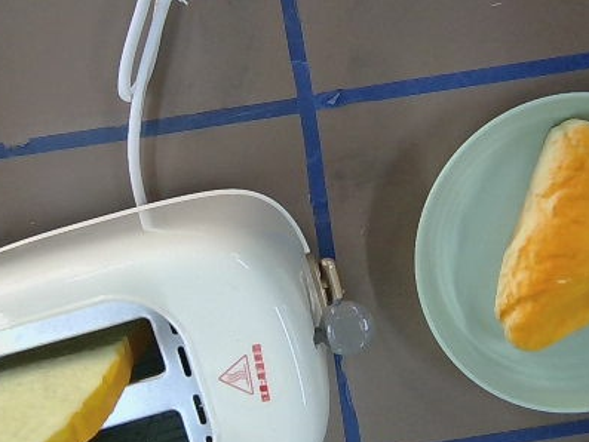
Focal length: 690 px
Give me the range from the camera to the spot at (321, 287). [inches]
Approx. 15.1 inches
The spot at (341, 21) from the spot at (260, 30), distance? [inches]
Approx. 2.0 inches
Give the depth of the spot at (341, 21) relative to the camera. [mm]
Approx. 420 millimetres
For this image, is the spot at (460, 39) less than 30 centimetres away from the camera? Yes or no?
No
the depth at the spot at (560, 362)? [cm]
Approx. 44.1 centimetres
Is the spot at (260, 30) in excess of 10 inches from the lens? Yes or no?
Yes
